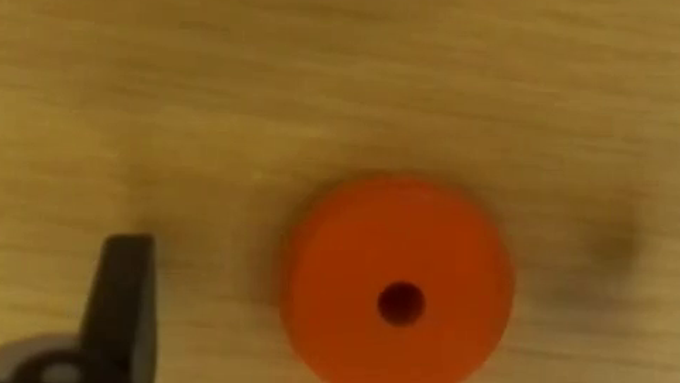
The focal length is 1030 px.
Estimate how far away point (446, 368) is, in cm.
16.5
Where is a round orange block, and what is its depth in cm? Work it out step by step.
Location: (395, 300)
Endpoints: (284, 289), (512, 289)
Span in the image = 512 - 284 = 228 px
Real span ~ 3.6 cm
Depth = focal length * real span / span in the image = 1030 * 3.6 / 228 = 16.3 cm
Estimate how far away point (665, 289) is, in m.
0.173
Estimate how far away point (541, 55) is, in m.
0.161
